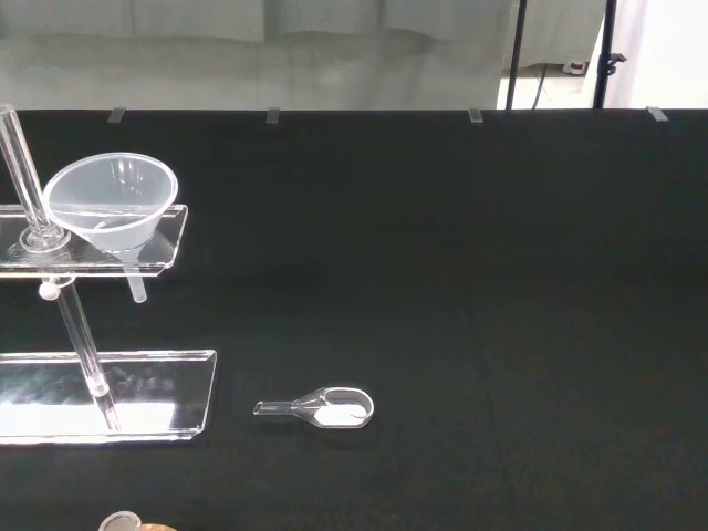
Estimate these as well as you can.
what is distance of the spot at pixel <164, 261> to the camera -> Approximately 48.3 centimeters
Please compute the straight-line distance between the spot at pixel <360, 233> and the spot at pixel <196, 162>. -> Approximately 27.2 centimeters
what is distance of the spot at pixel <237, 480> to the camera -> Approximately 55.7 centimeters
what depth is the spot at pixel <360, 233> at -> Approximately 81.6 centimeters
